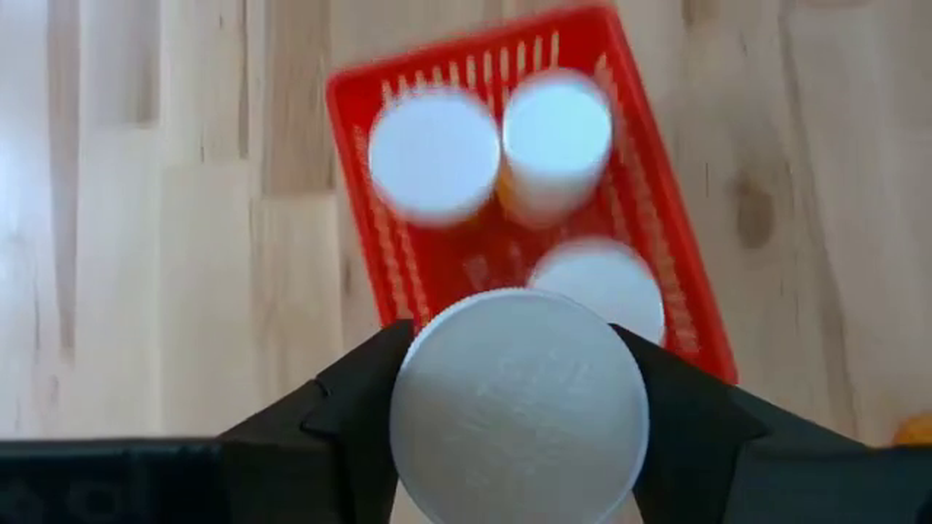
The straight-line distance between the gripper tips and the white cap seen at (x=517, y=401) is 0.033 meters.
